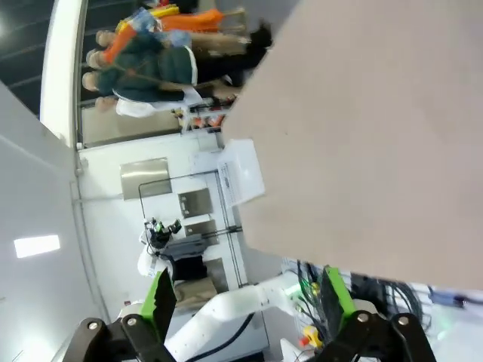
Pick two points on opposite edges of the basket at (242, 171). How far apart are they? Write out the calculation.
Real span ≈ 24.4 cm
Edge pixels: (231, 140), (247, 201)
Span in the image = √((247 − 231)² + (201 − 140)²) = 63 px
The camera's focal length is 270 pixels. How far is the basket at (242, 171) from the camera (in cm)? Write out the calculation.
Distance from the camera = focal length × real span ÷ span in the image = 270 × 24.4 ÷ 63 = 104.6 cm
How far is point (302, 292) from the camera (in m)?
1.006
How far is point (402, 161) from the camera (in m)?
0.376
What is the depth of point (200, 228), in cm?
419.4
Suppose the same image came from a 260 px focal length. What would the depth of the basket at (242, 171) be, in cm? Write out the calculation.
Distance from the camera = focal length × real span ÷ span in the image = 260 × 24.4 ÷ 63 = 100.7 cm
